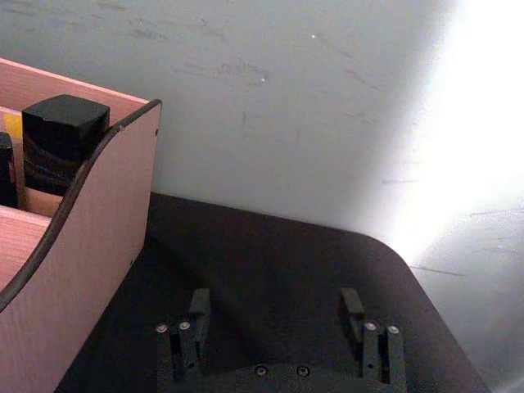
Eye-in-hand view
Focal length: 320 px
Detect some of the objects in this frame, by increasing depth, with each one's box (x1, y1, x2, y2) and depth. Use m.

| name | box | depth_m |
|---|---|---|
| black box | [22, 95, 110, 196] | 0.145 |
| wooden box | [0, 59, 161, 393] | 0.148 |

